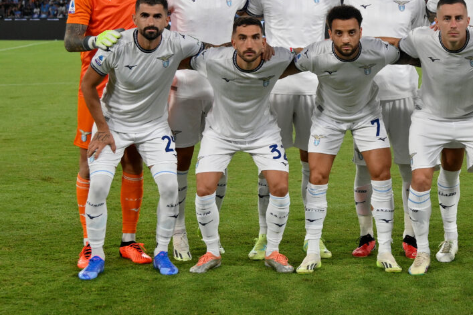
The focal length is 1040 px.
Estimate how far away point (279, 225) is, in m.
5.609
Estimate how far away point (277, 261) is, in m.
5.746
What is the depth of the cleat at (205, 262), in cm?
574.0
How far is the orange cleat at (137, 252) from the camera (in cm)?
600.3
